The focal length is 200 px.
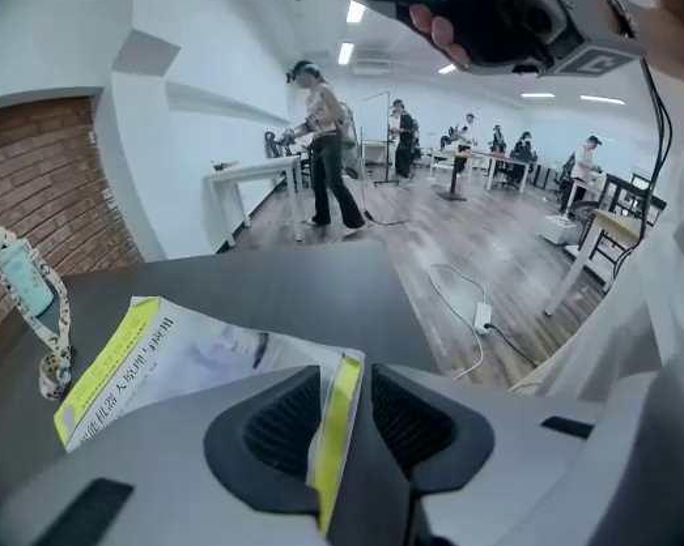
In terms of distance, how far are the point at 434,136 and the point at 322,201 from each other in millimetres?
5233

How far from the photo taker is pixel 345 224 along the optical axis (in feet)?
7.386

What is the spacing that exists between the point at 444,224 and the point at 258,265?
8.424 feet

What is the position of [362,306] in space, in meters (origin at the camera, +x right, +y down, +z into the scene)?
(0.023, 0.036, 0.214)

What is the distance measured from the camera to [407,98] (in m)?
4.452

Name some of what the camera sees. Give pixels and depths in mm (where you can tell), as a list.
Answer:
- dark desk [294, 284]: 248 mm
- book [165, 358]: 144 mm
- small pale-green charm [28, 281]

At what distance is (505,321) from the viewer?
44.64 inches

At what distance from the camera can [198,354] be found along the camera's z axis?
0.153 metres

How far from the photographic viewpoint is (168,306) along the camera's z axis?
197 mm

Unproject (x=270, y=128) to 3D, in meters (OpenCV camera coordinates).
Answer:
(-1.541, -3.086, 3.537)

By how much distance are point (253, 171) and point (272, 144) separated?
256.2 centimetres

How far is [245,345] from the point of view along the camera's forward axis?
0.162 meters

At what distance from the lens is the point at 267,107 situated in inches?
114.54

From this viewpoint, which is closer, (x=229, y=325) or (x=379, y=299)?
(x=229, y=325)

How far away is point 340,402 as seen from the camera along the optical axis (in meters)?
0.125

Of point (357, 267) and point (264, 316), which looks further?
point (357, 267)

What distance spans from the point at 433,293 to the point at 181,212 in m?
1.916
